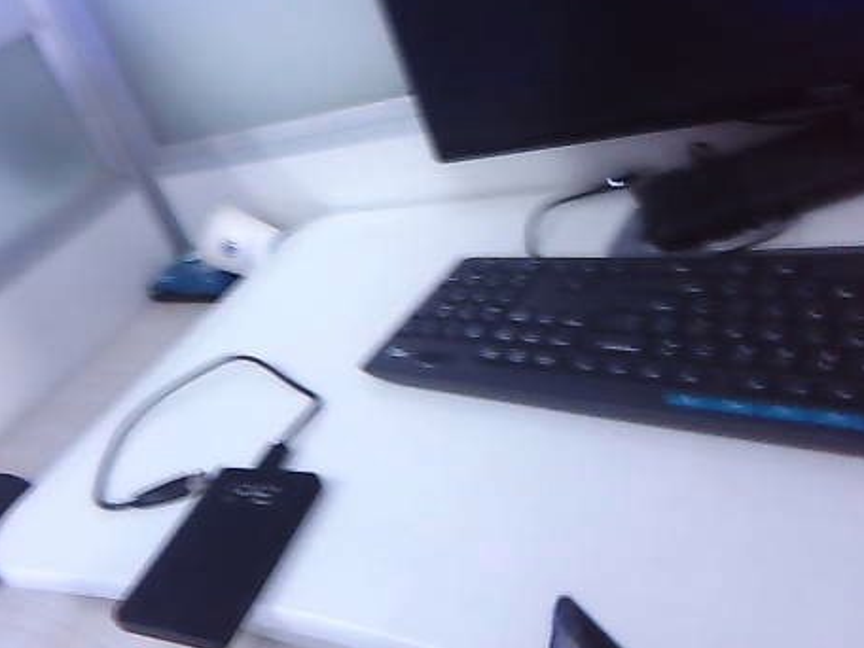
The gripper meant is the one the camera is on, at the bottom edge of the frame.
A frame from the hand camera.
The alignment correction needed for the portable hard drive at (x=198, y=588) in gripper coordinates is 5.7 cm to the left and 30.9 cm down.
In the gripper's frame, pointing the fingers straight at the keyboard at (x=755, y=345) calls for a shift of 23.2 cm to the right and 17.9 cm down.
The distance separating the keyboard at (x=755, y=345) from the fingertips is 42.2 cm.
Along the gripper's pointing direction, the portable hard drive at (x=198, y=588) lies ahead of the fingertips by 25.3 cm.
